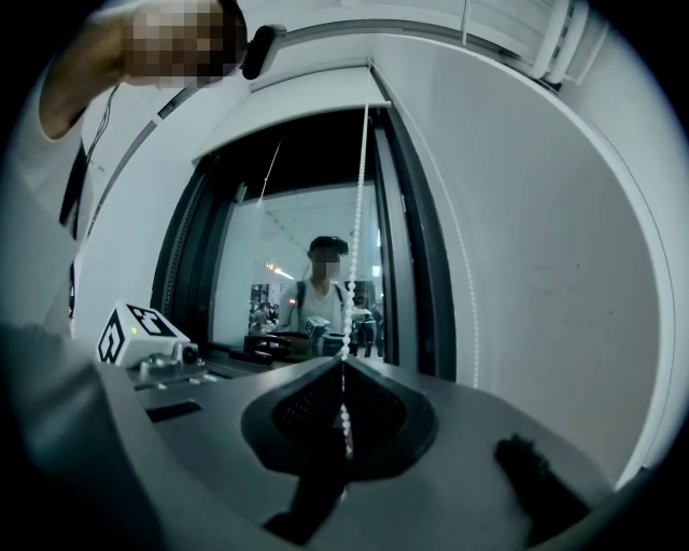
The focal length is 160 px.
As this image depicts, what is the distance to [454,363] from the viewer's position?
19.6cm

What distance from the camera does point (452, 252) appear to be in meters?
0.221

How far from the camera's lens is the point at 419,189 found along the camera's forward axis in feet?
0.896

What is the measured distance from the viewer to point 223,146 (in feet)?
1.462

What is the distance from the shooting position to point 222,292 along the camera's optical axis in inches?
22.03

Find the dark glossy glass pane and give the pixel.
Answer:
[280,258]

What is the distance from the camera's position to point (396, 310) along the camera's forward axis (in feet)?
0.882

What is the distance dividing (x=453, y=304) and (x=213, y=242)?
30.13 inches

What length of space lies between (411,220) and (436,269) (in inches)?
4.46

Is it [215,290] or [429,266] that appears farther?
[215,290]

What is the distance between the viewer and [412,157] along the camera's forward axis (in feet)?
0.975

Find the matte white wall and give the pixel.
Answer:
[560,248]

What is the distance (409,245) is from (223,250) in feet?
2.336

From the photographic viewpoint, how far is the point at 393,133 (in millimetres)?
341

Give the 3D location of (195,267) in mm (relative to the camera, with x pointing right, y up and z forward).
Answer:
(-525, 25, 445)

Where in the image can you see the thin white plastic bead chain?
[351,290]

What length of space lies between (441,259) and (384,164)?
0.902 ft

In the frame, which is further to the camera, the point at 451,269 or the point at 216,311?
the point at 216,311

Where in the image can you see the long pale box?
(292,107)

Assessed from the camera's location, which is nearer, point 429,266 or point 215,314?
point 429,266

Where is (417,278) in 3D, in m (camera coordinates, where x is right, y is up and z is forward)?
(0.126, -0.006, 0.274)
